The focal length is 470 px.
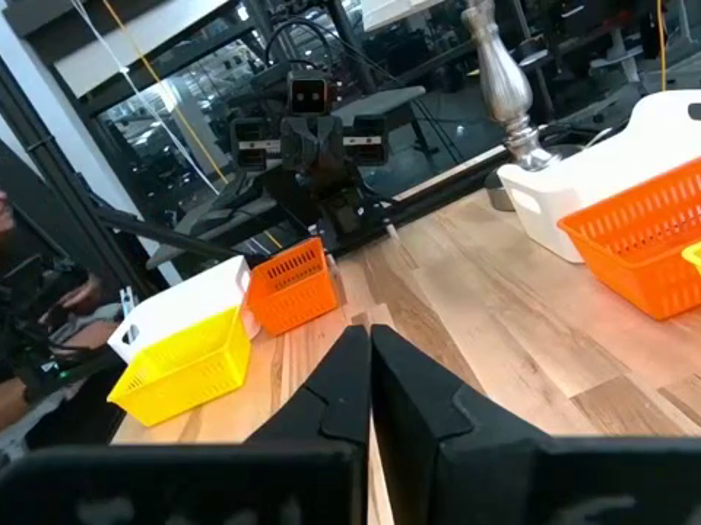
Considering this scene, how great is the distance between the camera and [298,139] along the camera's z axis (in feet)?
1.856

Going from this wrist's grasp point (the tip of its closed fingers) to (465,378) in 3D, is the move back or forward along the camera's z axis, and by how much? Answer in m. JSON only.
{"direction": "forward", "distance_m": 0.266}

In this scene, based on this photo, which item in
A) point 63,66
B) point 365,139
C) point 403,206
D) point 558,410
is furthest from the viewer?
point 63,66

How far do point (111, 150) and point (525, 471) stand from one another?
4054mm

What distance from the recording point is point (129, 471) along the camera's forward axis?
0.033 meters

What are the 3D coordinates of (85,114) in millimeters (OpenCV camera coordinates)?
(-1991, -1114, 3424)

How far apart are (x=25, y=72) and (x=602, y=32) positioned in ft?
11.458

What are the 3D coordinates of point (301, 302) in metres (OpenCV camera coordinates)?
(-0.061, 0.050, 0.584)

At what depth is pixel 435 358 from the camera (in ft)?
1.367

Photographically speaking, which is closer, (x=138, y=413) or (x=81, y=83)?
(x=138, y=413)

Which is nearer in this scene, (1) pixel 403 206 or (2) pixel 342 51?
(1) pixel 403 206

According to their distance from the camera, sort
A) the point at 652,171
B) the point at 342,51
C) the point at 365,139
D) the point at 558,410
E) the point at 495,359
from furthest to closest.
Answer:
the point at 342,51, the point at 365,139, the point at 652,171, the point at 495,359, the point at 558,410

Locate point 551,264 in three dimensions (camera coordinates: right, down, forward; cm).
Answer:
(19.5, 0.2, 46.8)

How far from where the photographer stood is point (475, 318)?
0.443m

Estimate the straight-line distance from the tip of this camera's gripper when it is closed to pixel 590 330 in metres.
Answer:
0.312

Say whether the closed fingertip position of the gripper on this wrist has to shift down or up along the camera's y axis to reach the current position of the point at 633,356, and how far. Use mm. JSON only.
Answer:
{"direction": "down", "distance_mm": 45}

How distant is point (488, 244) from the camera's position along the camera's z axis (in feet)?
1.848

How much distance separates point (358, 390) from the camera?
0.237ft

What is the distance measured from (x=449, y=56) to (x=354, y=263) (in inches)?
124.02

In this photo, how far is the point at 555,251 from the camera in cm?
48.3

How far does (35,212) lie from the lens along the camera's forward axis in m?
2.715

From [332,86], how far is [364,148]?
0.086 metres

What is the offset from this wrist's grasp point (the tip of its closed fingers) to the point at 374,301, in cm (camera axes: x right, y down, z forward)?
(2.3, 2.7, 45.6)

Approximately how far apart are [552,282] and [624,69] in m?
3.426

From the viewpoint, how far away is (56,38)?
3.198 m

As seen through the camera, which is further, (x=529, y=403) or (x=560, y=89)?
(x=560, y=89)

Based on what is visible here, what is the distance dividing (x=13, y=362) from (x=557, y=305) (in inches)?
32.87
